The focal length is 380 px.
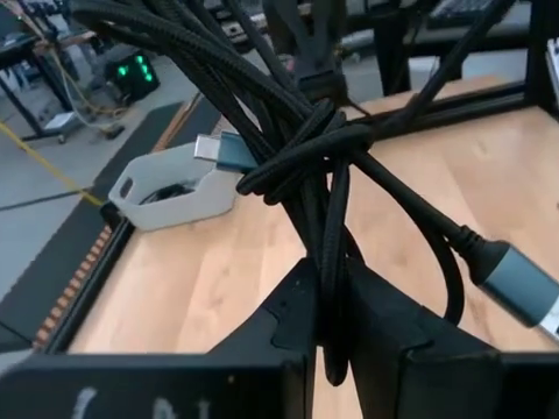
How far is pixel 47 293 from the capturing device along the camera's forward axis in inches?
79.36

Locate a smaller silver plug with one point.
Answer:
(214,147)

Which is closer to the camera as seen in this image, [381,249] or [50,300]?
[381,249]

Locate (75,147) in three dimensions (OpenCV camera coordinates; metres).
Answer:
(-2.035, -0.620, 3.858)

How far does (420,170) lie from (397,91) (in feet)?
1.458

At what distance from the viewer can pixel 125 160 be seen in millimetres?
3200

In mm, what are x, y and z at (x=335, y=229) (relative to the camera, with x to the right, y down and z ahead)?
(15, 5, 96)

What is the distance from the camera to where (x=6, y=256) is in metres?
2.472

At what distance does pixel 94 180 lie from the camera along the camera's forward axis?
9.934ft

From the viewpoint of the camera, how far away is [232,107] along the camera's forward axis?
0.102 meters

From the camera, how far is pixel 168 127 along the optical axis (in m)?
3.503

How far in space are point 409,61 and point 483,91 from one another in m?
0.296

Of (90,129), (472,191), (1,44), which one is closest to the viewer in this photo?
(472,191)

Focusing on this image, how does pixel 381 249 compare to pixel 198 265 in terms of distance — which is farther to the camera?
pixel 198 265

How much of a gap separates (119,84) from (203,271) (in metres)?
4.598

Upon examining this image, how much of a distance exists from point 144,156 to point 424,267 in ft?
1.709

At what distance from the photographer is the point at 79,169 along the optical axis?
10.919 feet

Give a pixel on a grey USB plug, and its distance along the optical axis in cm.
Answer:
[523,296], 8.8 cm

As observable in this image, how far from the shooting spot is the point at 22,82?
430.4cm
